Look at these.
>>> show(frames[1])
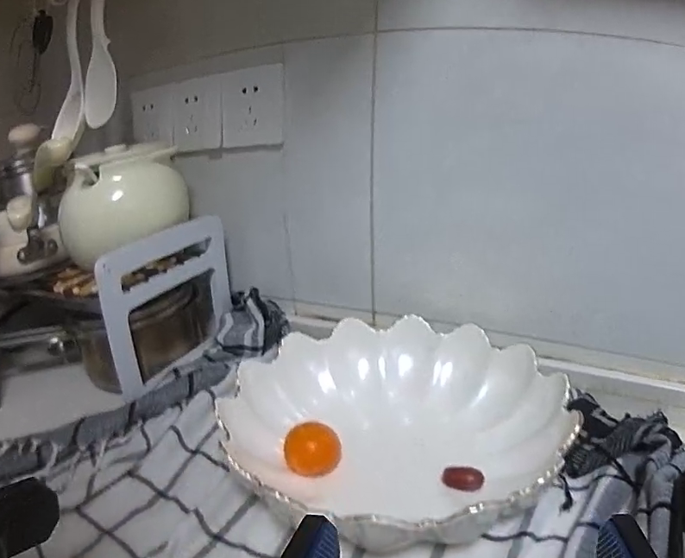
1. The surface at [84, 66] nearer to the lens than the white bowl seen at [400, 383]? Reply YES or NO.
NO.
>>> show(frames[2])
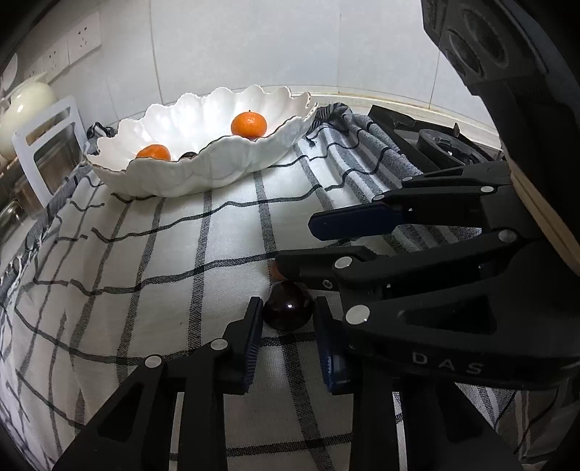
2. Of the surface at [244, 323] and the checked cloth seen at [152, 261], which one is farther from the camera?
The checked cloth seen at [152, 261] is the farther one.
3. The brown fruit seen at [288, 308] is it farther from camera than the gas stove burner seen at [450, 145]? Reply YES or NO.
NO.
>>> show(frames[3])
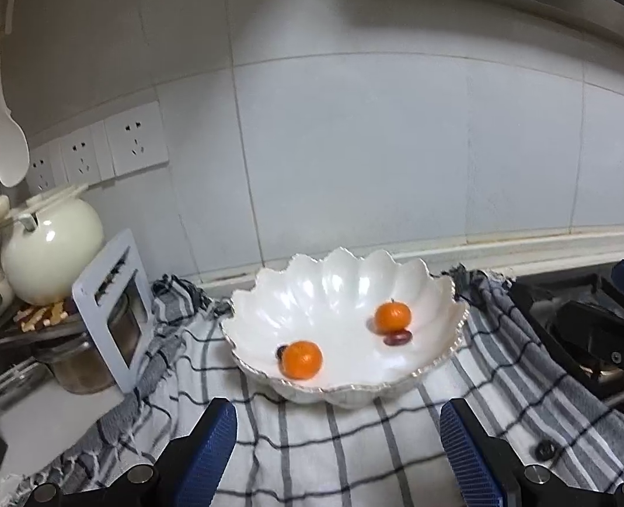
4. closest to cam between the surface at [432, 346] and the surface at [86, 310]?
I'd say the surface at [86, 310].
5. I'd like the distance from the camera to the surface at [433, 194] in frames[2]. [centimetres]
The depth is 9.3 centimetres.
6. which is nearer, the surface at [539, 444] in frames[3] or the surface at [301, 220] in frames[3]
The surface at [539, 444] in frames[3].
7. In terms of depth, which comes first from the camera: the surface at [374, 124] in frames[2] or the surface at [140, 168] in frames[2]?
Pretty sure it's the surface at [140, 168] in frames[2].
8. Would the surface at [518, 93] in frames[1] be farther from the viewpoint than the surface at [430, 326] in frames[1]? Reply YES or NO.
NO.
